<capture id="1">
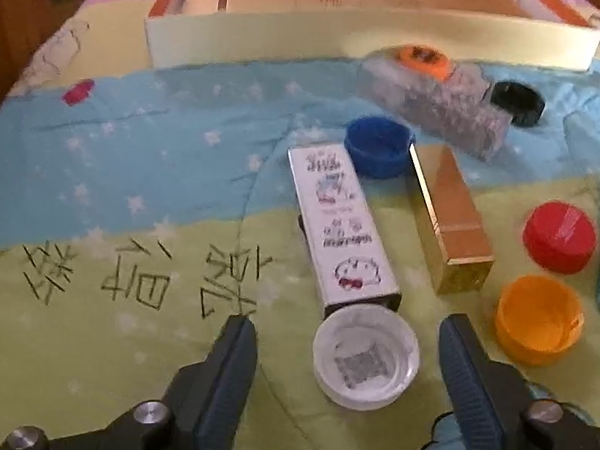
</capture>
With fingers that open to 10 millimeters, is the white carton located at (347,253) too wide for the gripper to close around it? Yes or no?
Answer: Yes.
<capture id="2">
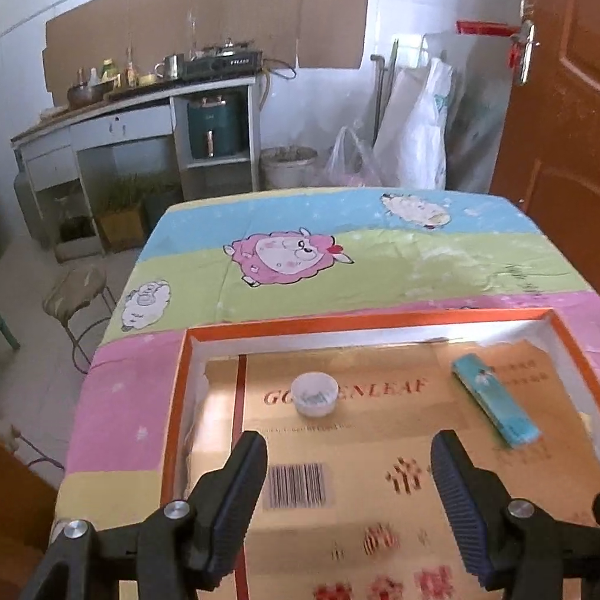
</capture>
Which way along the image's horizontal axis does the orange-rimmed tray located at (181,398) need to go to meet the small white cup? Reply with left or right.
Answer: right
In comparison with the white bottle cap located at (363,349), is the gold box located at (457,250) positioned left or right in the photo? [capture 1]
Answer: right
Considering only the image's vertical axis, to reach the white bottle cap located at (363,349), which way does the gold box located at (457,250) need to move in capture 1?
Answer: down
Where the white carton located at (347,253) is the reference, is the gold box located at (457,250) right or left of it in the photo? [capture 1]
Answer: right
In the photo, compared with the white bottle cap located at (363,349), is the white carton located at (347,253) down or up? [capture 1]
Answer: up
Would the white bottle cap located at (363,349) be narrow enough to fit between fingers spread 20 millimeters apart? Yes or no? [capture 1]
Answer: No.
